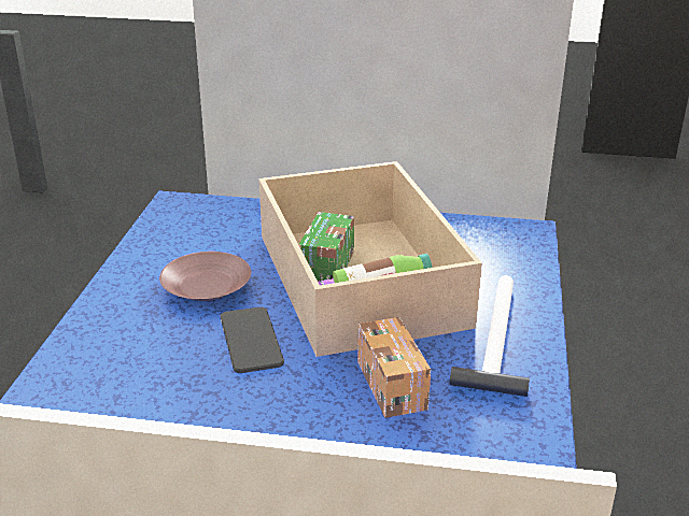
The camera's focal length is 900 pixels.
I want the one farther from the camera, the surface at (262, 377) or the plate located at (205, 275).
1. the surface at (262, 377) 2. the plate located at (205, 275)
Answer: 2.
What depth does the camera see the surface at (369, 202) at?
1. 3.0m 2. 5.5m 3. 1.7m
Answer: 3.
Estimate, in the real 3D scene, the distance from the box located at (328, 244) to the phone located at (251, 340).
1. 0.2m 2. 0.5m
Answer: 1.
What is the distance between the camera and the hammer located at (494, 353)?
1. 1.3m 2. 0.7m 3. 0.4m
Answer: 1.
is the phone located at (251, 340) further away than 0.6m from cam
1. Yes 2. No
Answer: 1.
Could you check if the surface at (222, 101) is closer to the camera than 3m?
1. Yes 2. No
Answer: 1.
